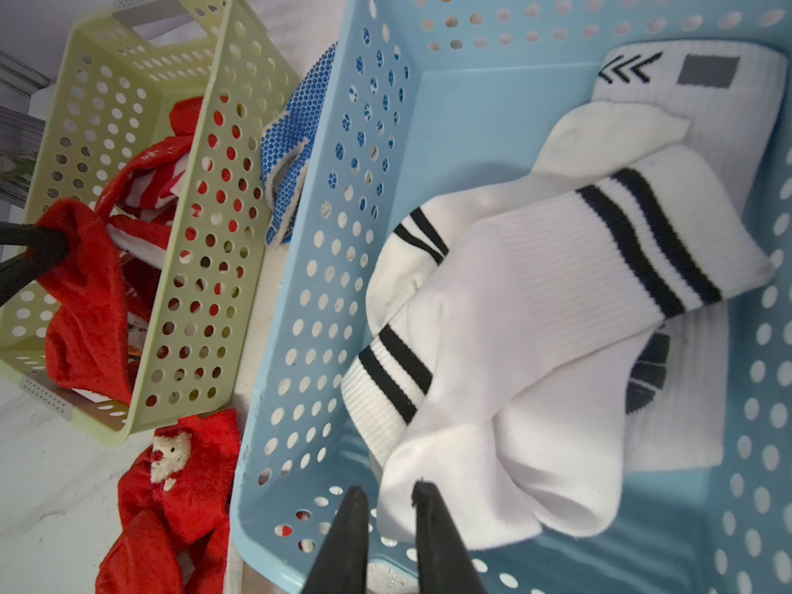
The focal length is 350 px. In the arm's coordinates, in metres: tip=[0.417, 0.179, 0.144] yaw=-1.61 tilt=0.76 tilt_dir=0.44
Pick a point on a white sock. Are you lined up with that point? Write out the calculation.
White sock: at (488, 473)
Going straight down, the gripper lands at: (446, 458)
Gap right in the image ~ 0.018 m
Gap up in the image ~ -0.003 m
Image right, in the arm's axes = (cos(yaw), sin(yaw)) = (cos(-1.61), sin(-1.61)) = (-0.039, -0.999)
Image up, in the arm's axes = (-sin(yaw), cos(yaw)) = (0.999, -0.039)
Move = gap right * image right + gap up * image up = 0.018 * (-0.039, -0.999) + (-0.003) * (0.999, -0.039) = (-0.004, -0.018) m
New position = tip + move = (0.417, 0.179) + (-0.004, -0.018) = (0.413, 0.161) m
Distance to move = sqrt((-0.004)**2 + (-0.018)**2) = 0.018 m
Lined up (within 0.02 m)? 0.018 < 0.02, so yes
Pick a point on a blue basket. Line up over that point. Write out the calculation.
Blue basket: at (306, 302)
Going straight down, the gripper lands at: (446, 458)
Gap right in the image ~ -0.072 m
Gap up in the image ~ 0.067 m
Image right, in the arm's axes = (cos(yaw), sin(yaw)) = (cos(-1.61), sin(-1.61)) = (-0.039, -0.999)
Image up, in the arm's axes = (-sin(yaw), cos(yaw)) = (0.999, -0.039)
Move = gap right * image right + gap up * image up = -0.072 * (-0.039, -0.999) + 0.067 * (0.999, -0.039) = (0.070, 0.069) m
New position = tip + move = (0.417, 0.179) + (0.070, 0.069) = (0.487, 0.248) m
Distance to move = sqrt(0.070**2 + 0.069**2) = 0.098 m
Lined up before the move (within 0.02 m)? 0.098 >= 0.02, so no
